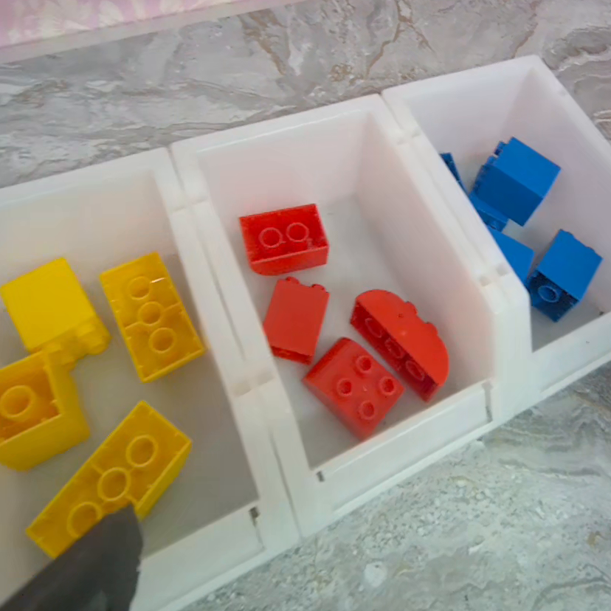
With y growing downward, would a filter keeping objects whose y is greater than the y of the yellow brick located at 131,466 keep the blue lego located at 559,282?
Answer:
no
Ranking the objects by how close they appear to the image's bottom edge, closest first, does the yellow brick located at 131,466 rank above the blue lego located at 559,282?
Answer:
yes
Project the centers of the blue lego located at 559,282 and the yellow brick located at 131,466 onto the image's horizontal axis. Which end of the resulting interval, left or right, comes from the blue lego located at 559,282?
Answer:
right
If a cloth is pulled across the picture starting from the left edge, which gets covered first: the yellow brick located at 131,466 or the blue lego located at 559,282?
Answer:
the yellow brick
